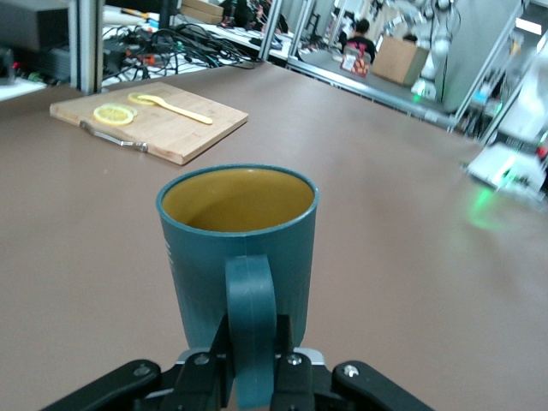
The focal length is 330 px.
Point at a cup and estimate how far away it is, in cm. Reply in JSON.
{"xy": [238, 222], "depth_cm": 20.4}
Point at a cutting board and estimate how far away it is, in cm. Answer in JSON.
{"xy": [175, 137], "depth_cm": 56.7}
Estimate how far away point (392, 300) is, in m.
0.400
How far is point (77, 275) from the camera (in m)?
0.299
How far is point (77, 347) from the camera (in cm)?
24.6
